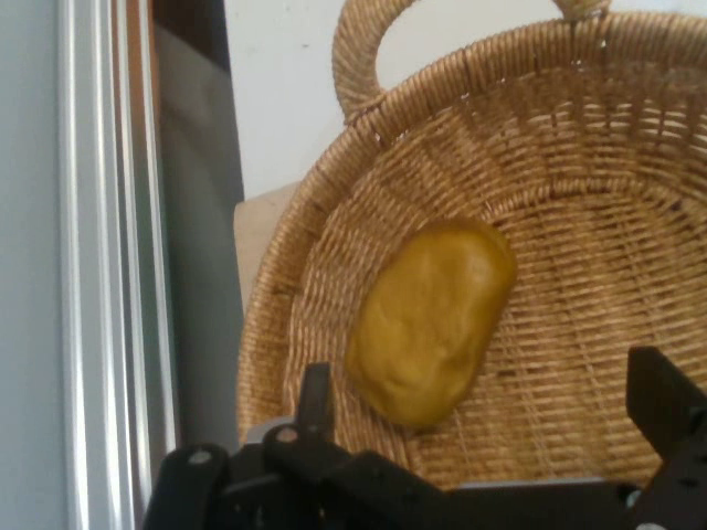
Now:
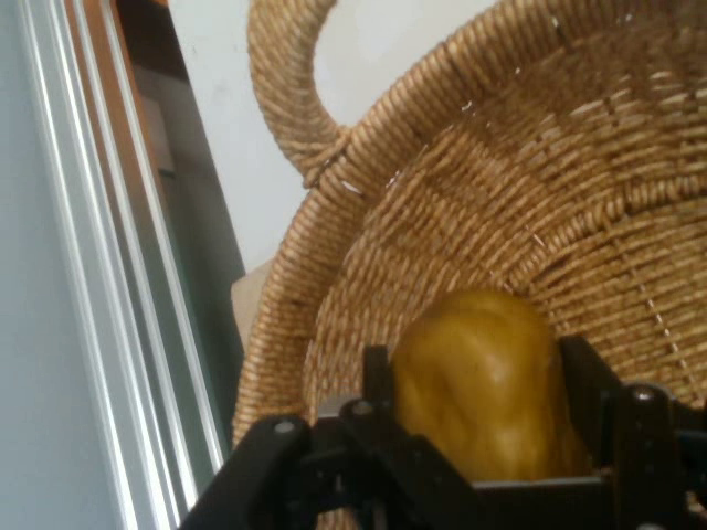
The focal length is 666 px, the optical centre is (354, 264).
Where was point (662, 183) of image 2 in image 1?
[577, 180]
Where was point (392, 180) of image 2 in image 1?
[401, 136]
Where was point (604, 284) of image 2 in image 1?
[527, 242]
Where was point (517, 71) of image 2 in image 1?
[502, 80]
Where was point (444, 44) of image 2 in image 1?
[463, 50]
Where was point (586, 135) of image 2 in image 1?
[534, 137]
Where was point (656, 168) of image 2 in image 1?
[576, 169]
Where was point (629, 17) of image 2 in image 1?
[579, 61]
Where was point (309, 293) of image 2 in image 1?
[326, 202]
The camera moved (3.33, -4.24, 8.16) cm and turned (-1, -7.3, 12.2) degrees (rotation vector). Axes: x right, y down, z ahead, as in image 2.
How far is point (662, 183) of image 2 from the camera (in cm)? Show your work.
Match in image 1: (577, 180)
Lens distortion: small
Corrected for the turn = (577, 180) rotated by (1, 7.3, -12.2) degrees = (650, 107)
Shift in y = 107 - 183 = -76 px
Pixels from centre = 107 - 264 = -157 px
Depth = (focal length * move down - pixels from centre * move ahead) / shift = (666 * (-4.24) - (-157) * 8.16) / (-76) = (-2823.84 - (-1281.12)) / (-76) = -1542.72 / (-76) = 20.3 cm
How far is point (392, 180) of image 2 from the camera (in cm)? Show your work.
Match in image 1: (401, 136)
Lens distortion: small
Corrected for the turn = (401, 136) rotated by (1, 7.3, -12.2) degrees = (457, 106)
Shift in y = 106 - 180 = -74 px
Pixels from centre = 106 - 264 = -158 px
Depth = (focal length * move down - pixels from centre * move ahead) / shift = (666 * (-4.24) - (-158) * 8.16) / (-74) = (-2823.84 - (-1289.28)) / (-74) = -1534.56 / (-74) = 20.7 cm
